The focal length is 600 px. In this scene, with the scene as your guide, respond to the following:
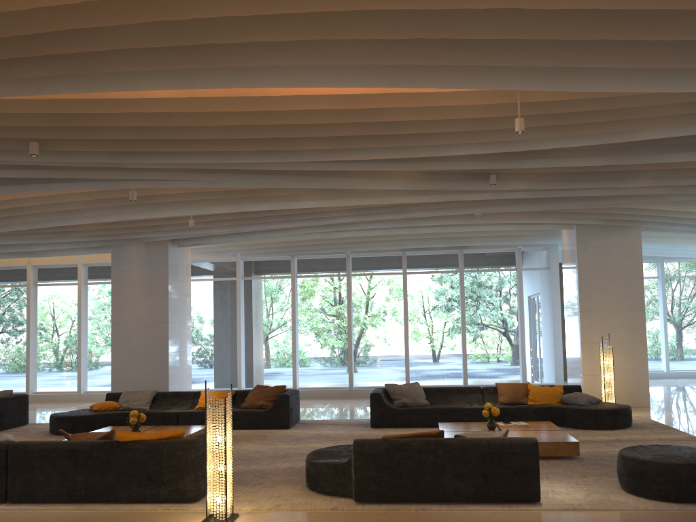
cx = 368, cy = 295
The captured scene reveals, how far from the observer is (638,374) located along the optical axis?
1168 centimetres

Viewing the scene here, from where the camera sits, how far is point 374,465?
544 cm

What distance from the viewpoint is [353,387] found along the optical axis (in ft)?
48.3

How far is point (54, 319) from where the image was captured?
613 inches

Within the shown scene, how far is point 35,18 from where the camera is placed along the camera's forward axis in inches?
169

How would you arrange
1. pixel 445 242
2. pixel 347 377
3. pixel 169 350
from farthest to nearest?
pixel 347 377 → pixel 445 242 → pixel 169 350

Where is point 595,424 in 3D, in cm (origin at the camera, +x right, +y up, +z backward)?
(341, -193, -906)

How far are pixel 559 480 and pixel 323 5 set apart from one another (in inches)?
193

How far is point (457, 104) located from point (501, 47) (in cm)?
146

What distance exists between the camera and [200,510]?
5.45 metres

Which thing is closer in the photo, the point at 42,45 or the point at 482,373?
the point at 42,45

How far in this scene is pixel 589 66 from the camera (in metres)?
4.68

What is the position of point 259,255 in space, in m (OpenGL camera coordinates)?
(-2.72, 1.01, -14.97)

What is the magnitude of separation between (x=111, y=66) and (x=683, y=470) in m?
5.73

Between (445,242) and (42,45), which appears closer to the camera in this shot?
(42,45)

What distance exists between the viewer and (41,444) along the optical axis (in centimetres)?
577

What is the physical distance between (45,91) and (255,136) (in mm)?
2145

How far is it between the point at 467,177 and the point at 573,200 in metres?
2.40

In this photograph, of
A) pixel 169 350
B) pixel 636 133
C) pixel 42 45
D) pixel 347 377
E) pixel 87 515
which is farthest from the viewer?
pixel 347 377

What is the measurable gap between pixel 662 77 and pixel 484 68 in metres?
1.52

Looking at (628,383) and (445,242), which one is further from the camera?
(445,242)

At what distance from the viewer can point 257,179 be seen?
762 cm

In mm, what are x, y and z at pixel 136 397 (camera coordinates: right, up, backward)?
(-4059, -1783, -10518)
